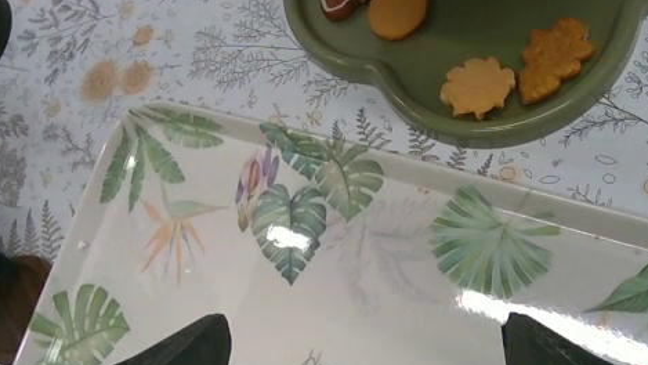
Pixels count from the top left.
Q1. How far must the jaws travel forward to reach the level of the dark brown round coaster seen at (6, 306)? Measure in mm. Just the number.
A1. 168

Q2. How far must the jaws travel forward to reach the level of the leaf-print tray seen at (365, 271)? Measure in mm. Just the number.
A2. 127

Q3. Estimate how far the dark brown round coaster seen at (6, 306) sits to the left or right of the gripper tips. Measure in mm. Just the number. Use signs: + is right.
A3. -296

